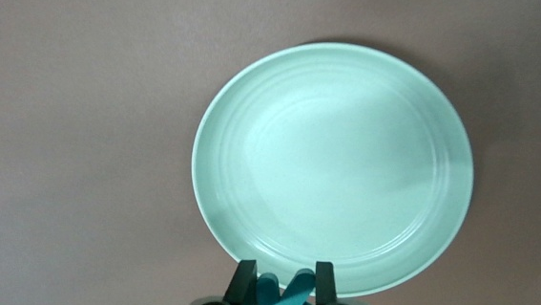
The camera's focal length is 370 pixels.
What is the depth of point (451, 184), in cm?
26.3
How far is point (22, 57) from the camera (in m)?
0.28
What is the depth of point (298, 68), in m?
0.25
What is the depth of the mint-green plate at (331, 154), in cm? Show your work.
True size: about 19.6 cm
Edge pixels: (195, 145), (471, 190)
Size in the image = sqrt((471 - 195)^2 + (190 - 145)^2) = 280 px
Distance from the camera = focal length * true size / size in the image = 370 * 19.6 / 280 = 25.9 cm
